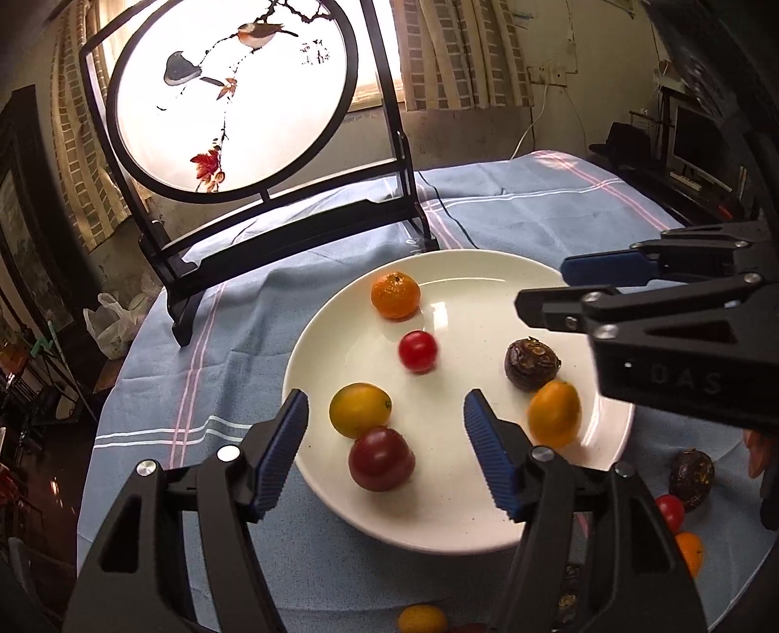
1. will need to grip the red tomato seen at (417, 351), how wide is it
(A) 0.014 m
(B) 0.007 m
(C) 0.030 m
(C) 0.030 m
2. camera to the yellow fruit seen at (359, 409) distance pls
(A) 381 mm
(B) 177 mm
(B) 177 mm
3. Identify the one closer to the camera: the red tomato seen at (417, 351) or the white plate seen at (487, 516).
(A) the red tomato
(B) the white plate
(B) the white plate
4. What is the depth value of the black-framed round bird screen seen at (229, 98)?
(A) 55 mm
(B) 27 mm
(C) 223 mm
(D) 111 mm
(C) 223 mm
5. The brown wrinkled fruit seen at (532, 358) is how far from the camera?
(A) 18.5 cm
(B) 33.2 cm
(A) 18.5 cm
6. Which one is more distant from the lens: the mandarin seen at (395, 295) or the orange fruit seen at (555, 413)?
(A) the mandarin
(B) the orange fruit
(A) the mandarin
